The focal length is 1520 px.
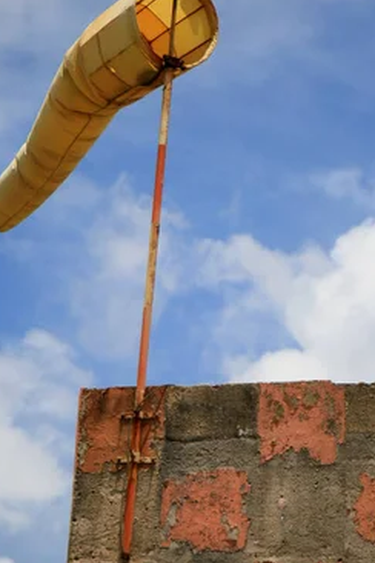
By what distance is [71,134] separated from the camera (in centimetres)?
1372

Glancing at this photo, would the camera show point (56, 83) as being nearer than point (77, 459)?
No

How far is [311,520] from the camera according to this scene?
10.3m

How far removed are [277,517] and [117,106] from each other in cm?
428

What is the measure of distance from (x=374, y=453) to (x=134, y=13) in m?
3.93

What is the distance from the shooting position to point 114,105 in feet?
42.7

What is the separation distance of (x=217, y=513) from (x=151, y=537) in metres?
0.50

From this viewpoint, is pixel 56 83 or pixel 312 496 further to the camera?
pixel 56 83

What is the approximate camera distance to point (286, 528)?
10.3 metres

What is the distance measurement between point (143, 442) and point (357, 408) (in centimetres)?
157

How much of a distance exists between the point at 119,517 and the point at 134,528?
150 millimetres

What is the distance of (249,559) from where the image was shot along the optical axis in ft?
34.0

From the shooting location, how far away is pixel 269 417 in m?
10.6

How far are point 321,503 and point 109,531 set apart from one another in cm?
155

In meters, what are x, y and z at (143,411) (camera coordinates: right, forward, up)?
(-0.32, 10.96, -0.93)

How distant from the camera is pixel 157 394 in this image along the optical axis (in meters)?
11.0

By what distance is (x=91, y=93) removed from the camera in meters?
12.9

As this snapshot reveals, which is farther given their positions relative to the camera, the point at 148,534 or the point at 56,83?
the point at 56,83

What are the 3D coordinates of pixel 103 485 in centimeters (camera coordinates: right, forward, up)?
(-60, 1092, -146)

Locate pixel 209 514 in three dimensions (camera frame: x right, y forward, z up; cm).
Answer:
(15, 1053, -161)

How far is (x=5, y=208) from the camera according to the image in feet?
50.3
